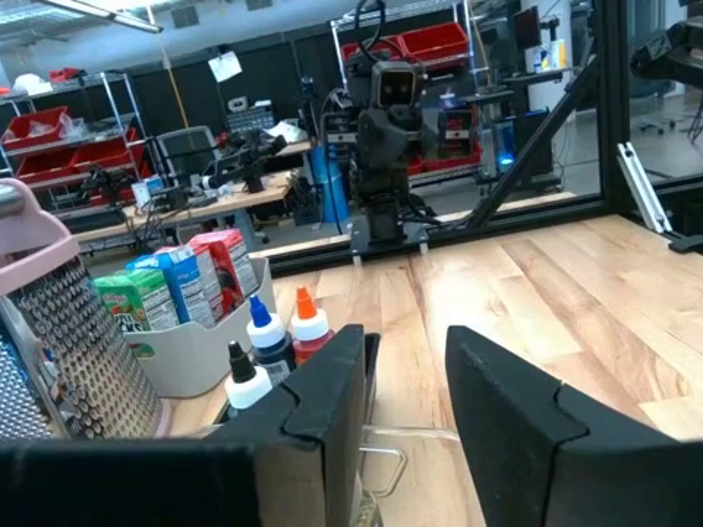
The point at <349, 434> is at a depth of 3.2 inches.
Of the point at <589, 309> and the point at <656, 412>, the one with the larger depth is the point at <589, 309>.
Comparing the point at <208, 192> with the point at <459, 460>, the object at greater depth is the point at <208, 192>.
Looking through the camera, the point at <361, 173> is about 27.8 inches away.
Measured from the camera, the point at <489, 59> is 165.3 inches away.
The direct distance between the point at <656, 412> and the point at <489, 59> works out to 175.0 inches.
